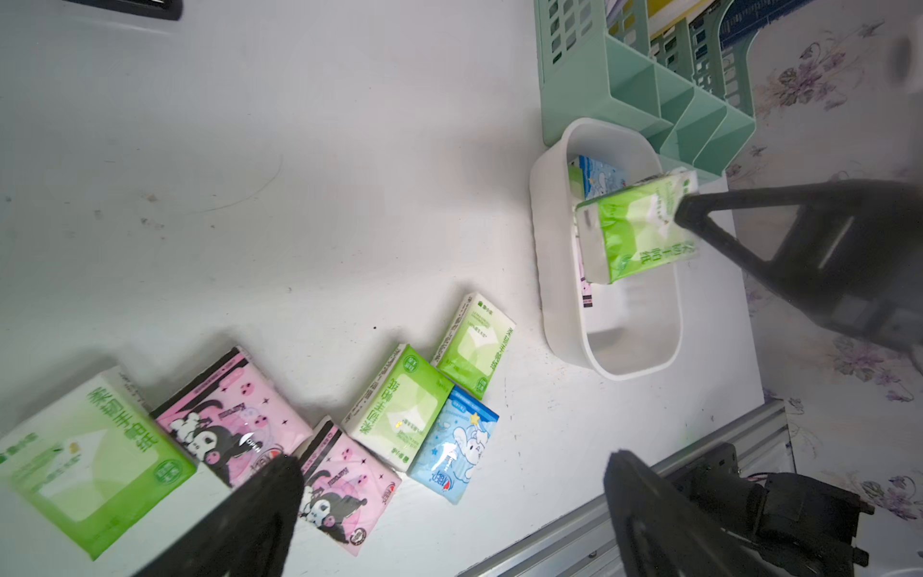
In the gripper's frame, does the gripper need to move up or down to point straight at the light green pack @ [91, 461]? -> down
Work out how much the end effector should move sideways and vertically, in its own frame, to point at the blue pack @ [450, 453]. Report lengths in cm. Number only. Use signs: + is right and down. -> -0.4, 14.2
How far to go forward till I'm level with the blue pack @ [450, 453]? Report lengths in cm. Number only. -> 11.2
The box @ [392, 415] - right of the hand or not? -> no
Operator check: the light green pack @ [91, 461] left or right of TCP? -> left
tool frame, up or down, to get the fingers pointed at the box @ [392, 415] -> down
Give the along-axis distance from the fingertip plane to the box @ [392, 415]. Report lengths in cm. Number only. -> 11.2
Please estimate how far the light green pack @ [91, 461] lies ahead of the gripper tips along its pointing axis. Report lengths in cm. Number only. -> 4.9
